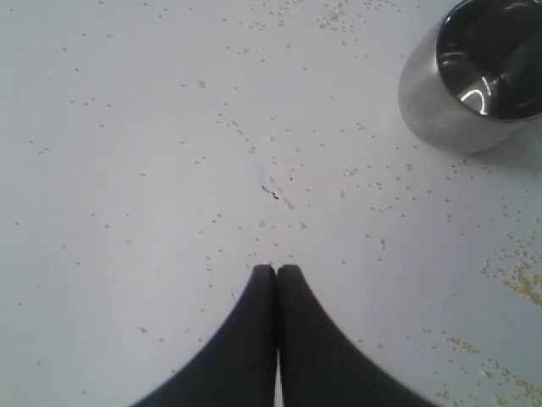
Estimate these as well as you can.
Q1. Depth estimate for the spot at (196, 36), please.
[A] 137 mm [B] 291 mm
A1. [B] 291 mm

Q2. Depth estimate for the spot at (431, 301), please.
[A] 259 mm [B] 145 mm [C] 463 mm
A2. [A] 259 mm

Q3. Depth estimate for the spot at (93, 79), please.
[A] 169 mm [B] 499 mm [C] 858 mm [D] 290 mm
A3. [D] 290 mm

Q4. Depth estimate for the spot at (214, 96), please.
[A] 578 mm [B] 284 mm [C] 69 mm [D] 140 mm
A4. [B] 284 mm

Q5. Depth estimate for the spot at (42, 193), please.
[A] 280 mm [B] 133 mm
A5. [A] 280 mm

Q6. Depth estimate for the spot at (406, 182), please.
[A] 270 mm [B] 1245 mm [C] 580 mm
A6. [A] 270 mm

